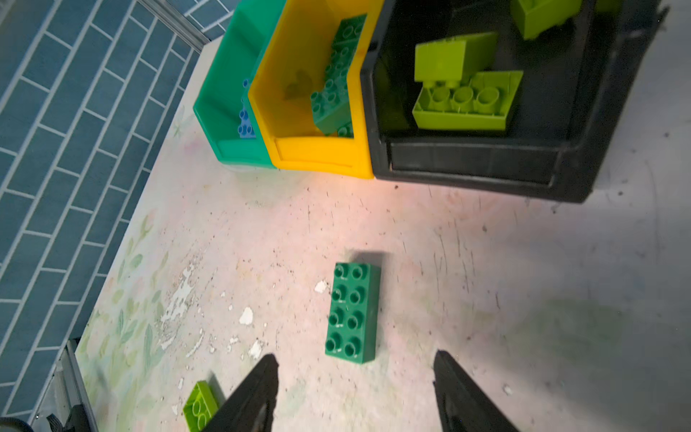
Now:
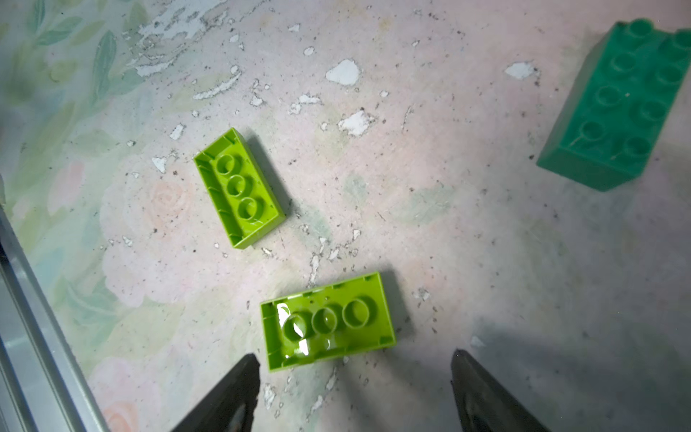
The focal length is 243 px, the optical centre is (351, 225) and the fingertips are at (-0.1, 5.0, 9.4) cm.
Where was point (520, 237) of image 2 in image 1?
[342, 409]
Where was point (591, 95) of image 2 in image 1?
[333, 313]
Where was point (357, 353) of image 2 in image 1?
out of view
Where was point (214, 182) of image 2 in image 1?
[194, 421]
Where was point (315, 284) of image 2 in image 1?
out of view
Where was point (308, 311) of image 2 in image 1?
out of view
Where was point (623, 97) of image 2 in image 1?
[345, 311]
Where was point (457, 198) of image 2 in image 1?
[308, 389]
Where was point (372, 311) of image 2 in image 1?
out of view
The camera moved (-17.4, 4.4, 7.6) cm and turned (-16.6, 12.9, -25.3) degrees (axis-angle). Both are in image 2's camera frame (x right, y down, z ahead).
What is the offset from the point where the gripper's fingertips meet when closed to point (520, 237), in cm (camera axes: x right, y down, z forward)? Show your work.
In image 1: (342, 409)
Lens distortion: small
With the camera's turn undone = (342, 409) rotated by (16.6, -12.9, 25.3) degrees = (235, 295)
Disparity in x = 235 - 520 = -285 px
Pixels from centre = 235 - 351 = -116 px
Depth = (focal length * move right - pixels from centre * move ahead) / disparity = (243 * (-17.4) - (-116) * 7.6) / (-285) = (-4228.2 - (-881.6)) / (-285) = -3346.6 / (-285) = 11.7 cm
Right of the camera = (x - centre x) * depth / focal length = (520 - 351) * 11.7 / 243 = 8.1 cm
Down from the camera = (y - centre y) * depth / focal length = (237 - 225) * 11.7 / 243 = 0.6 cm
Offset = (right, down, depth) - fingertips = (8.1, 0.6, 11.7) - (-0.1, 5.0, 9.4) = (8.2, -4.4, 2.3) cm
Is that point where the fingertips would close? no
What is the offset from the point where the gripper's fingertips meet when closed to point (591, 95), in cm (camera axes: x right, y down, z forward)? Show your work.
In image 1: (333, 313)
Lens distortion: small
With the camera's turn undone = (333, 313) rotated by (16.6, -12.9, 25.3) degrees = (259, 216)
Disparity in x = 259 - 591 = -332 px
Pixels from centre = 259 - 351 = -92 px
Depth = (focal length * move right - pixels from centre * move ahead) / disparity = (243 * (-17.4) - (-92) * 7.6) / (-332) = (-4228.2 - (-699.2)) / (-332) = -3529 / (-332) = 10.6 cm
Right of the camera ≈ 10.5 cm
Down from the camera ≈ -5.4 cm
Offset = (right, down, depth) - fingertips = (10.5, -5.4, 10.6) - (-0.1, 5.0, 9.4) = (10.6, -10.4, 1.2) cm
Is that point where the fingertips would close? no
